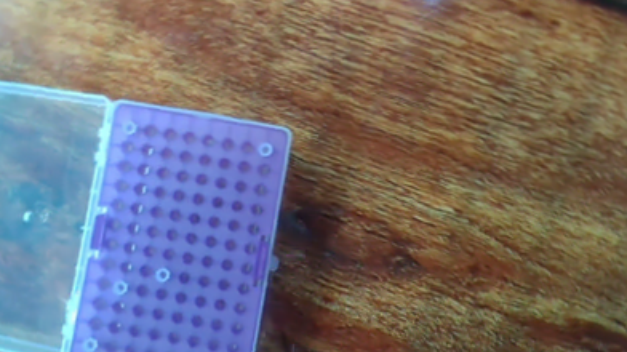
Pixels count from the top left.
Input: Could you estimate how far pixel (253,287) is from the camera in cm?
Output: roughly 32 centimetres
Input: Is pixel (589,103) less than 30 centimetres from the camera?
Output: no
Input: Work out how far pixel (415,242) is from the camera's viewpoint. Answer in cm.
Output: roughly 37 centimetres
Input: Please tell me the depth of pixel (218,60) as seen from the camera. Answer in cm.
Output: roughly 37 centimetres
Input: how far away is pixel (378,61) from the camera in this shot
Answer in cm.
Output: roughly 37 centimetres
Input: Find the depth of pixel (15,84). Answer in cm.
Output: roughly 37 centimetres
Input: How far away from the viewer does pixel (79,141) sit in cm?
Output: roughly 36 centimetres
